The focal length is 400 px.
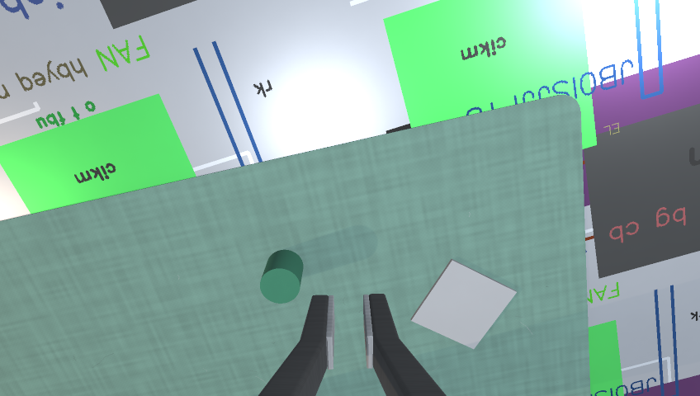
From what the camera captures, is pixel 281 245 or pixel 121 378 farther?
pixel 121 378

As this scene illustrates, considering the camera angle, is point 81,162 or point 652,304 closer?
point 81,162

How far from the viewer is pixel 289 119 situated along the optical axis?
305 millimetres

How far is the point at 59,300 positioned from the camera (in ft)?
1.14

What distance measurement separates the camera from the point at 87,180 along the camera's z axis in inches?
12.43

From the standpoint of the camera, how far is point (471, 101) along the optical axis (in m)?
0.30

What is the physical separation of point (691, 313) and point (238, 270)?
0.42 metres

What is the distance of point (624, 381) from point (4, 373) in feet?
1.95

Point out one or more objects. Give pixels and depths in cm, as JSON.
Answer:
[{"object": "cylinder", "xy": [281, 276], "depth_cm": 31.0}, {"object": "tile", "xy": [462, 304], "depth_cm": 35.8}]

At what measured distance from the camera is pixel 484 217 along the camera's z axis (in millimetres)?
335

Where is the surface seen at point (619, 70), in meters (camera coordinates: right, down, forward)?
(0.203, -0.096, 0.301)

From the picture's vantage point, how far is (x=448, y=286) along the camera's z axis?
352mm

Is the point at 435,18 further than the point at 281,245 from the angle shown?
No

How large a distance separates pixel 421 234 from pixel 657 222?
204 mm

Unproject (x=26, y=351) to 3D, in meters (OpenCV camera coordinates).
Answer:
(-0.294, 0.139, 0.363)

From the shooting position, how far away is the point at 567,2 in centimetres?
28.5

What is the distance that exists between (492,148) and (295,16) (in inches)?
7.04

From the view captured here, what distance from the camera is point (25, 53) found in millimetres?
285
